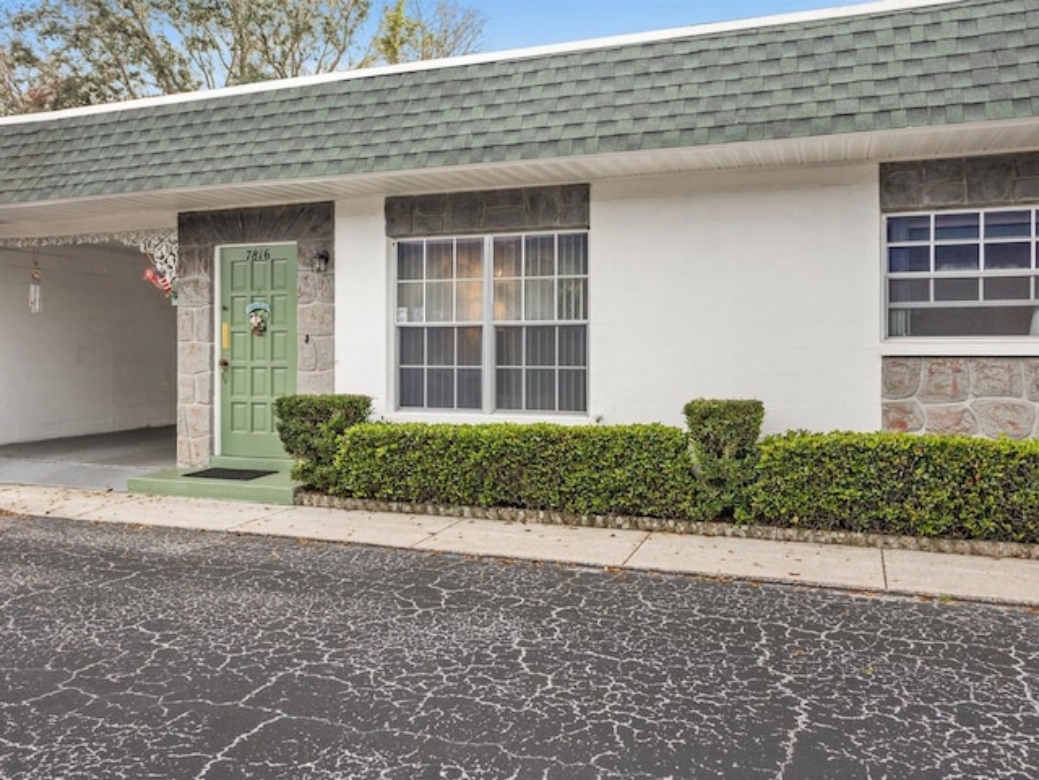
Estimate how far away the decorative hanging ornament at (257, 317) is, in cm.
925.0
